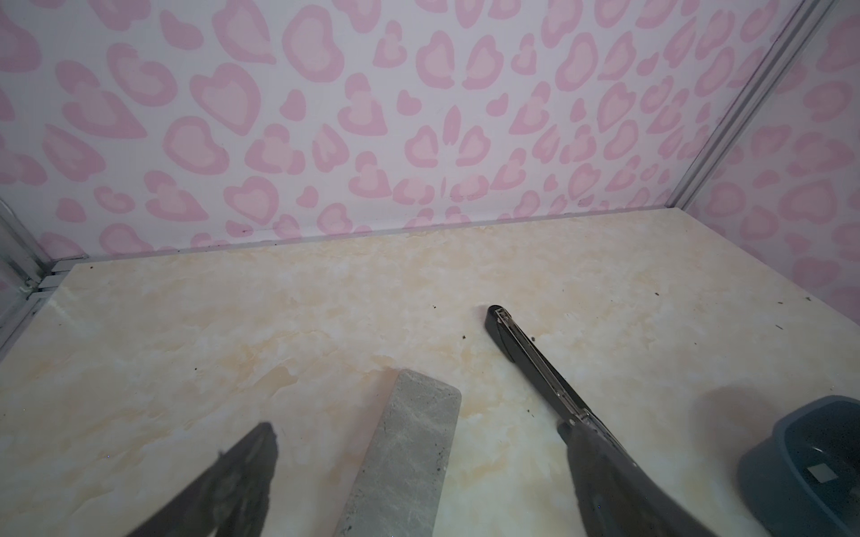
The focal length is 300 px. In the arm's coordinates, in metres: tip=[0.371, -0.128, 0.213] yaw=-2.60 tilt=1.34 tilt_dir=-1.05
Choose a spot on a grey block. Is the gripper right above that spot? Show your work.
Grey block: at (404, 455)
Going straight down, the gripper lands: below the picture
Offset right in the picture ≈ 0.008 m
Offset up in the picture ≈ 0.057 m
Picture right, in the arm's axes = (cos(yaw), sin(yaw)) = (cos(-2.60), sin(-2.60)) = (-0.857, -0.516)
Picture up, in the arm's axes = (-sin(yaw), cos(yaw)) = (0.516, -0.857)
Move = offset right × picture right + offset up × picture up = 0.008 × (-0.857, -0.516) + 0.057 × (0.516, -0.857) = (0.023, -0.053) m
New position = tip + move = (0.371, -0.128) + (0.023, -0.053) = (0.394, -0.181) m
Length of the move = √(0.023² + (-0.053)²) = 0.058 m
Lined up (within 0.02 m)? 0.058 ≥ 0.02, so no
